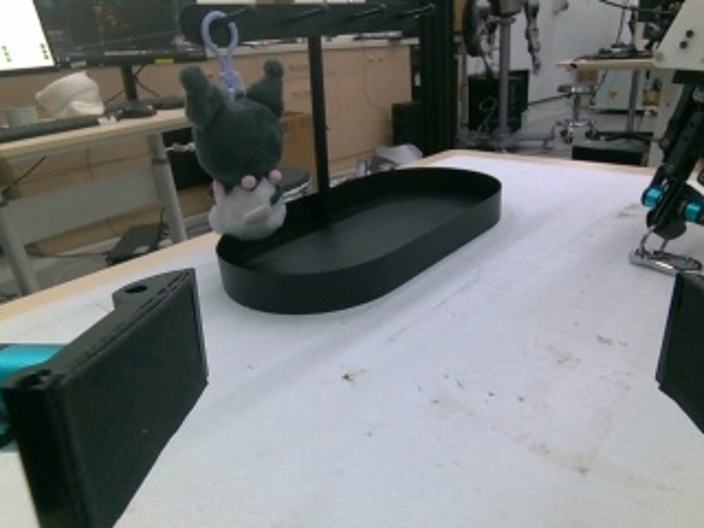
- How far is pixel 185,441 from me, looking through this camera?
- ~8.8 in
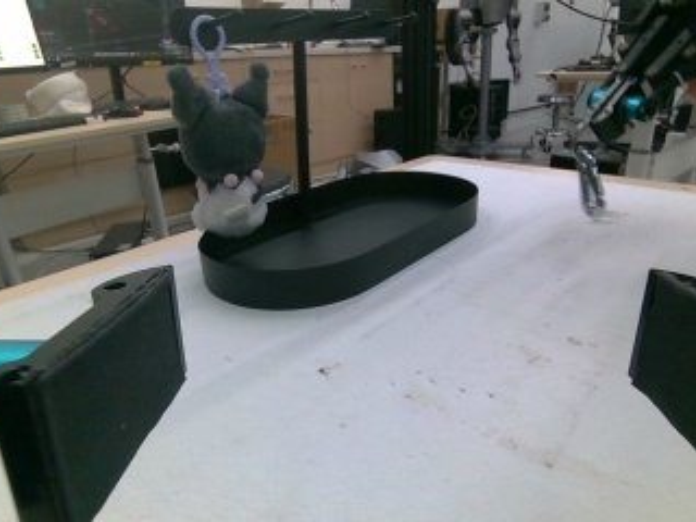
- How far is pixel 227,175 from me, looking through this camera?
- ~13.7 in
